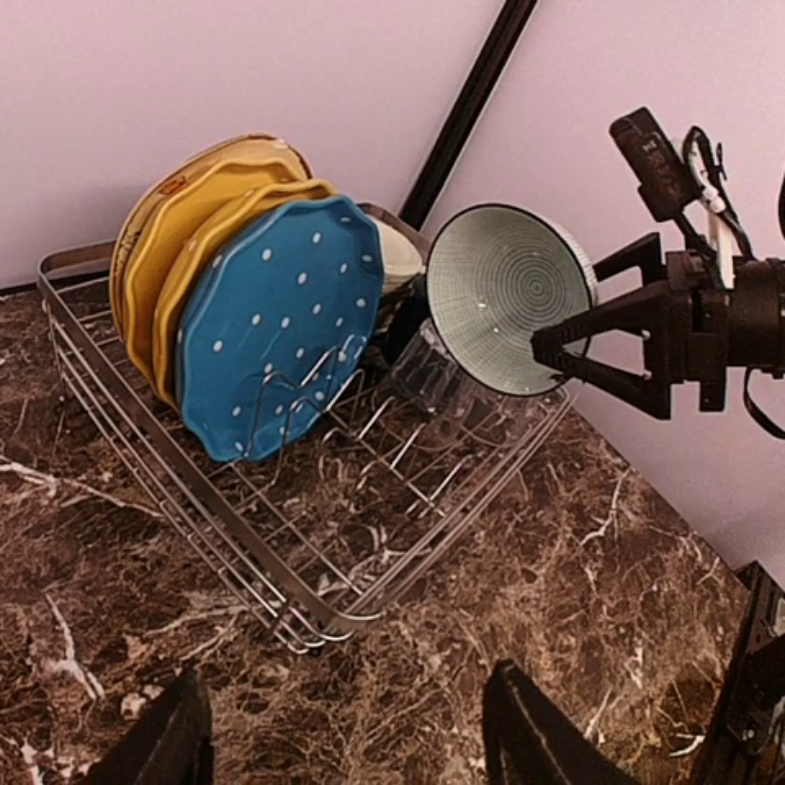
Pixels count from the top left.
Tell me the move, in the camera's own directions (left/right, up/down, forward/back), that brings the blue plate near 278,318 to where the dish rack near 319,532 is. Answer in centimetres. -> 2.7 to the right, 15.3 down, 2.6 forward
Which direction, right or left, takes the gripper closer to the yellow plate near 246,208? -> left
To get the yellow plate near 246,208 onto the dish rack near 319,532, is the required image direction down or up? -> down
